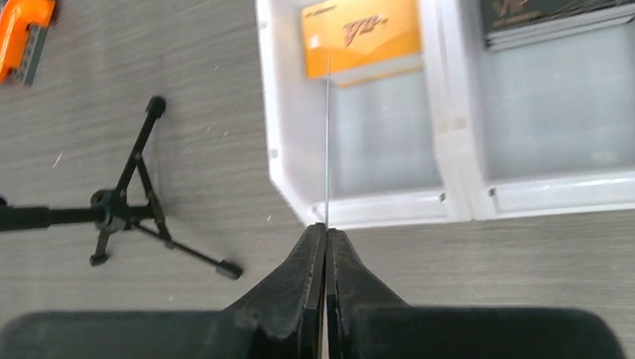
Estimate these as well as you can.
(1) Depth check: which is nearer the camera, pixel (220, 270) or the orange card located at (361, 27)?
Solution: orange card located at (361, 27)
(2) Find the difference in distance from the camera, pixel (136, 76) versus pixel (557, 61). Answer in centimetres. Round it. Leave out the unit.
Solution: 19
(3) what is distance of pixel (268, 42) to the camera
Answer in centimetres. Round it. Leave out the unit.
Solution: 29
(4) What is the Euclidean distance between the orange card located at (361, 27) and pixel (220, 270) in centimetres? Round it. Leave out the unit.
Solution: 24
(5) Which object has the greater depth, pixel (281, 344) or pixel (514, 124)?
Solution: pixel (514, 124)
